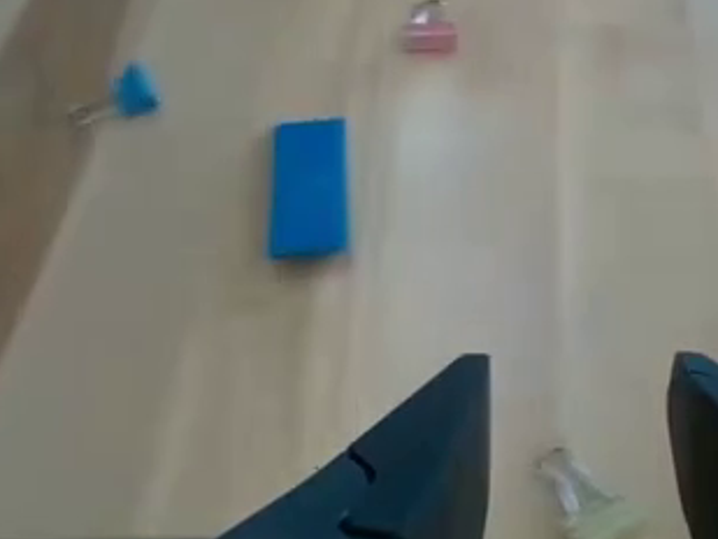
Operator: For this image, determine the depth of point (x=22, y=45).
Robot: 26.8 centimetres.
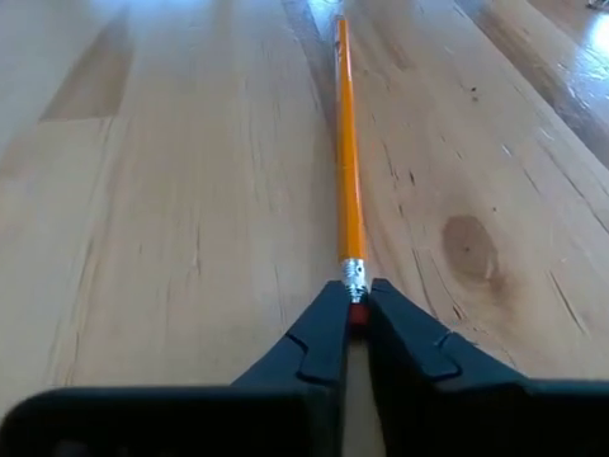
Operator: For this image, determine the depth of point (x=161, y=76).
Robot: 16.5 centimetres.
